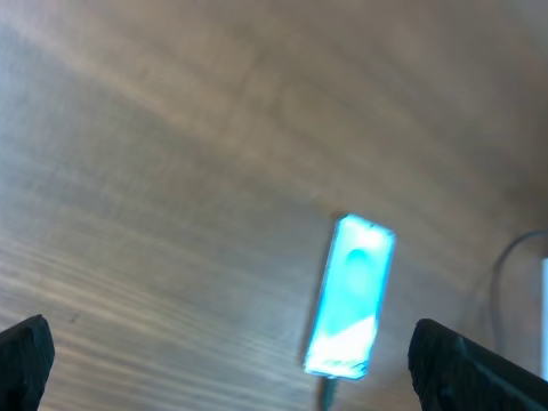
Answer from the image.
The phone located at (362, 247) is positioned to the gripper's right.
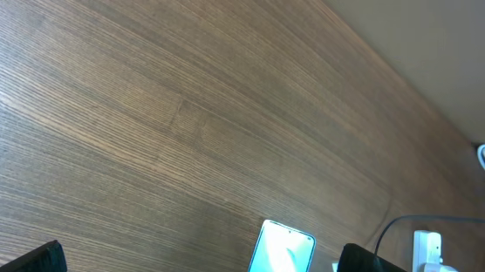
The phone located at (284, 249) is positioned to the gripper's right.
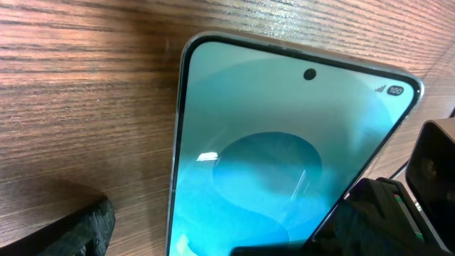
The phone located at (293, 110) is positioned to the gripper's right.
